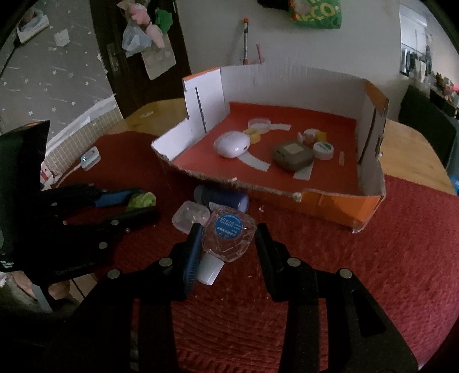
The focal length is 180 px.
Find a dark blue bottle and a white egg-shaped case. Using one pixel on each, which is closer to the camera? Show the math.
Dark blue bottle: pixel (221, 199), depth ≈ 17.8 cm
White egg-shaped case: pixel (232, 145), depth ≈ 23.9 cm
Comparison: 17.8 < 23.9
Answer: dark blue bottle
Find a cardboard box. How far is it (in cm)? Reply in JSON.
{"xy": [315, 200], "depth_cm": 13.2}
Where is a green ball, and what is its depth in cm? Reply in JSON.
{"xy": [142, 200], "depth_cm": 15.1}
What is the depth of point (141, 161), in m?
0.301
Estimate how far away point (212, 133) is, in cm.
31.4
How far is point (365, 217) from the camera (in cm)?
12.6
